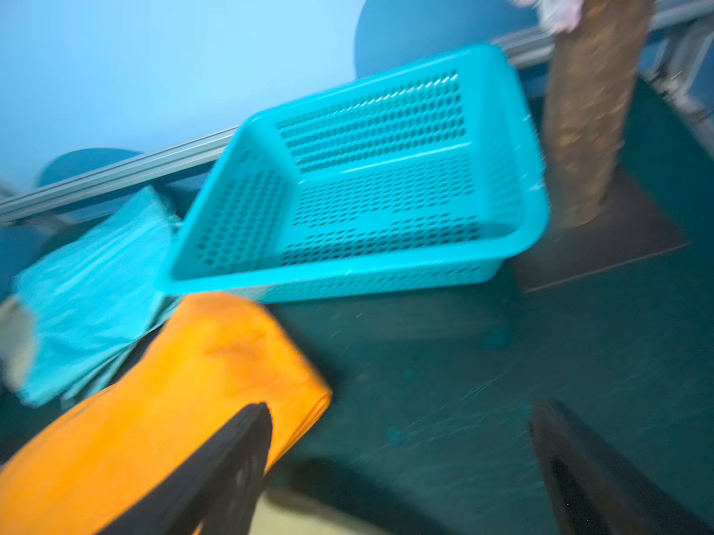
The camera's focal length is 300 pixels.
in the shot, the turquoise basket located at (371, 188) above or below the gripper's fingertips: above
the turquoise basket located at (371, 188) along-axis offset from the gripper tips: 36.2 cm
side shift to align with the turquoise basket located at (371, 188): left by 3.6 cm
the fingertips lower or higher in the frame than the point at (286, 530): higher
